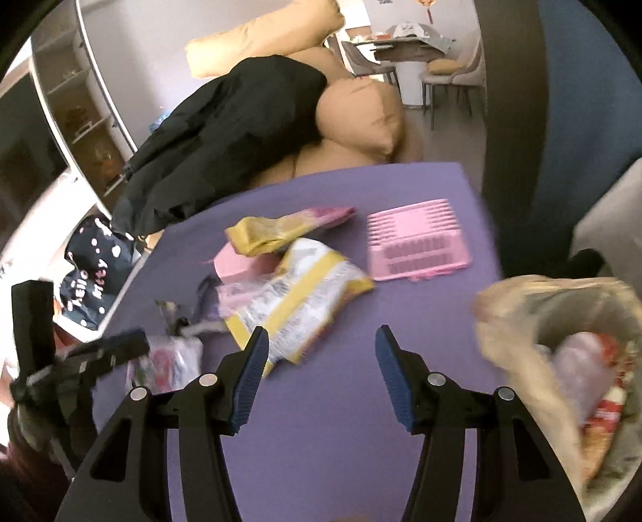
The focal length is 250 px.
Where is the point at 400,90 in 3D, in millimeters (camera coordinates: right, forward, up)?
(833, 2013, 1887)

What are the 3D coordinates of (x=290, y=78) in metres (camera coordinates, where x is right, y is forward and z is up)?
(-0.077, 0.479, 0.475)

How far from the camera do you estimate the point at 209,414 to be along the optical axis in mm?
58

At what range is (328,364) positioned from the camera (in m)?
0.17

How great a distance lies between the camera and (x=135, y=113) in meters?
1.25

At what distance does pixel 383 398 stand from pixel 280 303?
10.0cm

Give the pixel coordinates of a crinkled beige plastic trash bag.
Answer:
(562, 321)

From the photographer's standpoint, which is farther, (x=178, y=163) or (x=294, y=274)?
(x=178, y=163)

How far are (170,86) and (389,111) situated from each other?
2176mm

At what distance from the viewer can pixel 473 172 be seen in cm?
115.3

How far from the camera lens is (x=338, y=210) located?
241mm

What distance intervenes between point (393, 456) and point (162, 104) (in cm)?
240.9

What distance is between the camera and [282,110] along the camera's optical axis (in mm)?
464

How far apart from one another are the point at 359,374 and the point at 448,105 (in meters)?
2.85

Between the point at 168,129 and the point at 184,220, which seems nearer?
the point at 184,220

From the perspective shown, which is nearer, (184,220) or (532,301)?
(532,301)

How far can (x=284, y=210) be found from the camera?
0.32m

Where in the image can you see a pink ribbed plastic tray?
[417, 241]

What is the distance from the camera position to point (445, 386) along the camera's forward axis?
2.70 inches
